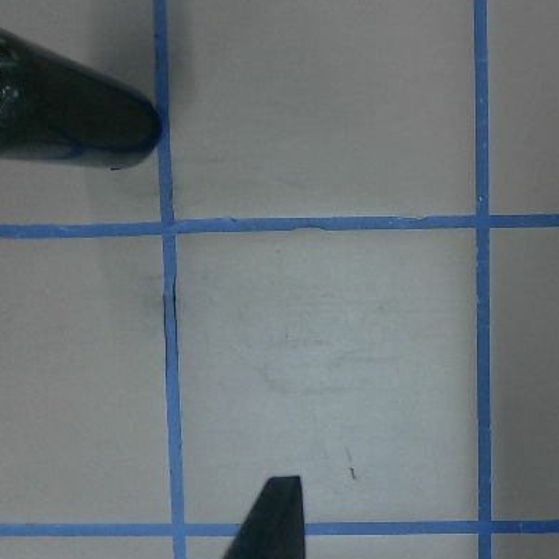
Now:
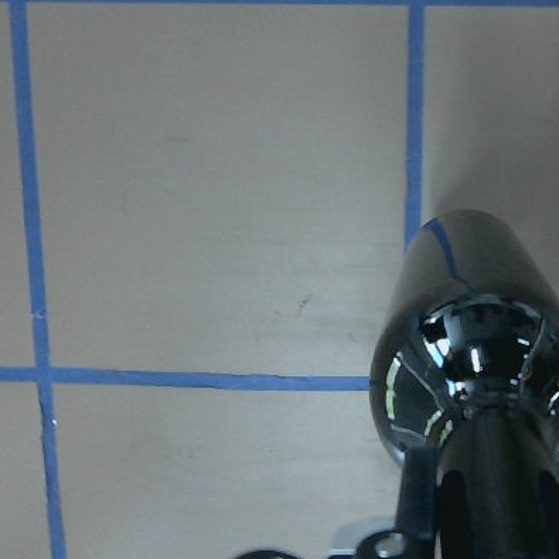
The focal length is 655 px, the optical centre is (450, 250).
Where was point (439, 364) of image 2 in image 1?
out of view
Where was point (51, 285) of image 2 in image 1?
out of view
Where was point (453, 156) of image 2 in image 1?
[193, 32]
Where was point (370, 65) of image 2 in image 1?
out of view
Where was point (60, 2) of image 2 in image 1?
out of view
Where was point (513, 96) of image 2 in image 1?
out of view
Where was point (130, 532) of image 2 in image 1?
out of view
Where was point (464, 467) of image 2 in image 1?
moved
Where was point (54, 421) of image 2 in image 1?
out of view
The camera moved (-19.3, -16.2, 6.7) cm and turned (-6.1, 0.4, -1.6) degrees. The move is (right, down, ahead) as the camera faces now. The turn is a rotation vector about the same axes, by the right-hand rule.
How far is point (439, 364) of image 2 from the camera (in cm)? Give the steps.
In image 1: out of view, so can't triangulate
Estimated depth ≈ 19.2 cm
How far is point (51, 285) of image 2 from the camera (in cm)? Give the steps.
In image 1: out of view, so can't triangulate
Estimated depth ≈ 41.7 cm
